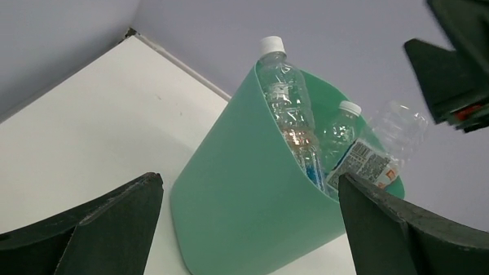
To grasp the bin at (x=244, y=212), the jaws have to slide left.
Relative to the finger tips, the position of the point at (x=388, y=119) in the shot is higher.
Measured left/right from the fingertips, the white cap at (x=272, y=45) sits 1.7 cm to the right.
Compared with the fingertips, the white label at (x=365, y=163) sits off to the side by 12.9 cm to the right.
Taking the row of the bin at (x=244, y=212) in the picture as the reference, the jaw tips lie above it.
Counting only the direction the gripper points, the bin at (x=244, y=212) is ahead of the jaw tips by 7.5 cm.
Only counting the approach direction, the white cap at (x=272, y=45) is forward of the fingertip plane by 22.6 cm.
